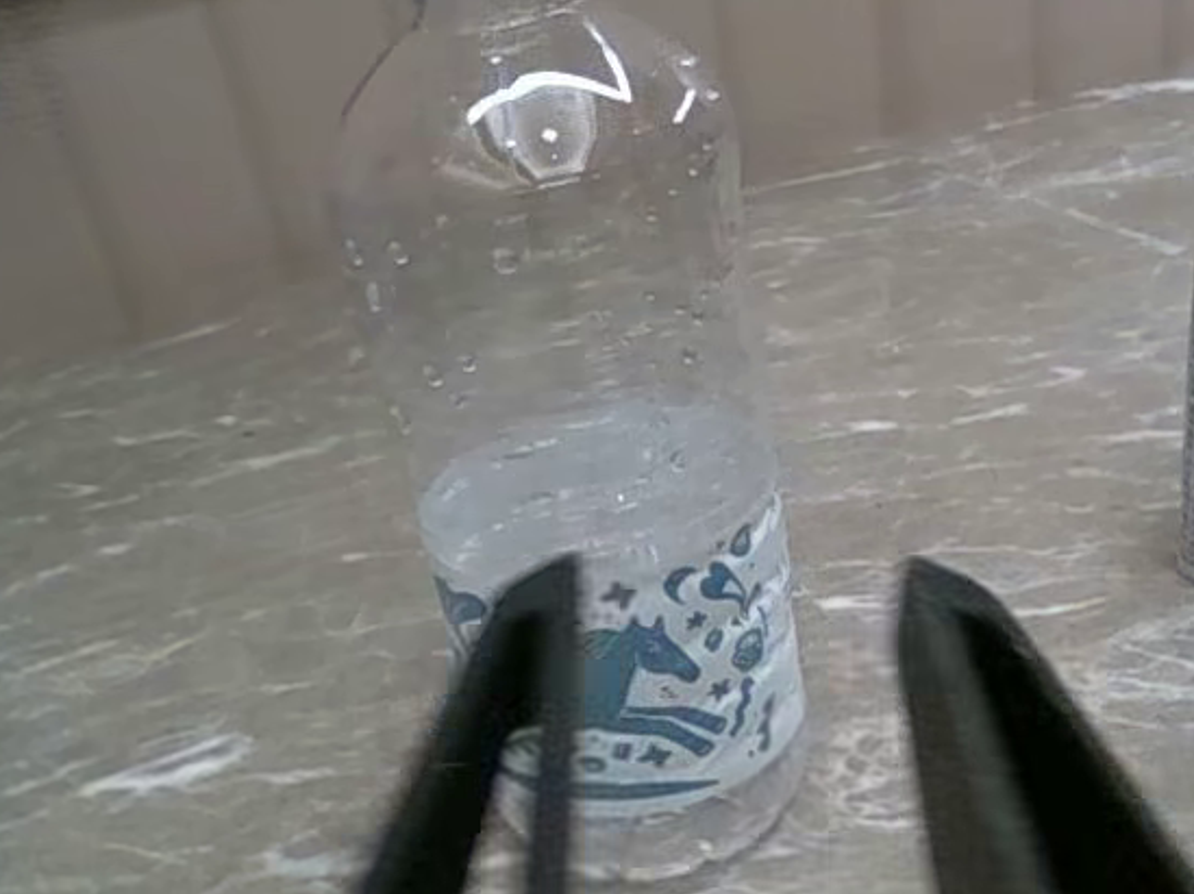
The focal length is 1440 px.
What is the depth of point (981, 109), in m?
0.715
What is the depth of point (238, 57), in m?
0.597
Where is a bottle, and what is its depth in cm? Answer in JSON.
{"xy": [538, 127], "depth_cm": 21.1}
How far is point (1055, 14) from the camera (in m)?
0.701
